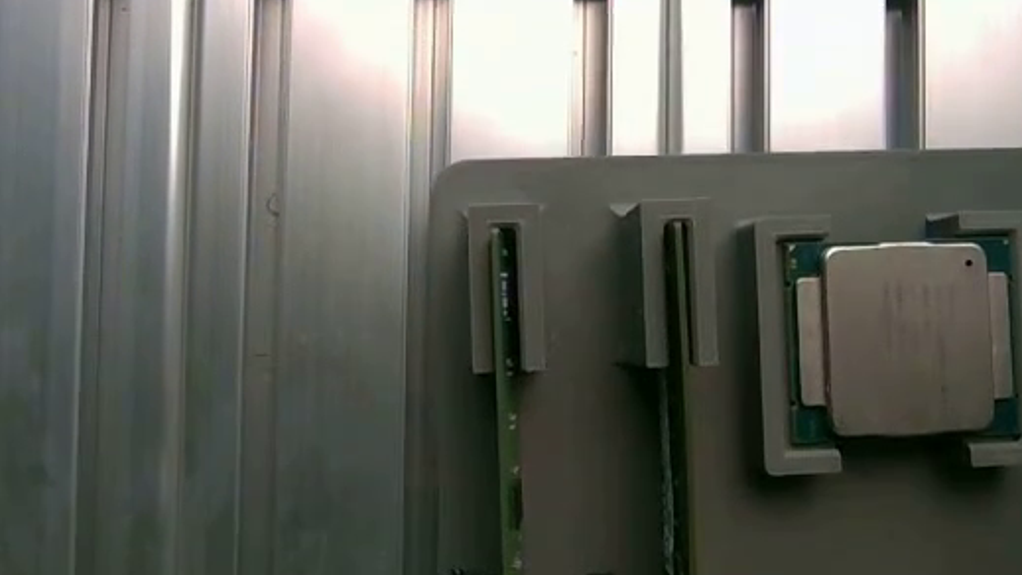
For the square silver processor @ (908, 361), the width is 3.8 centimetres.
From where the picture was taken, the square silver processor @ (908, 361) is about 17.1 centimetres away.
